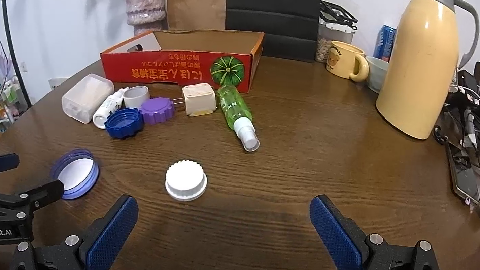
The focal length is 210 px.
With respect to the image's vertical axis, is the vase displaced down or up from the bear mug?
1) up
2) down

1

To drag the bear mug across to the white ribbed cap at pixel (186, 181), does it go up or down in the image?
1) down
2) up

1

From the viewpoint of the camera, is the white ribbed cap at pixel (186, 181) to the right or left of the bear mug?
1) right
2) left

2

When the bear mug is the comparison point, does the white ribbed cap at pixel (186, 181) sit closer to the camera or farther from it?
1) farther
2) closer

2

Getting the bear mug to the vase means moving it which way on screen, right or left?
1) right
2) left

2

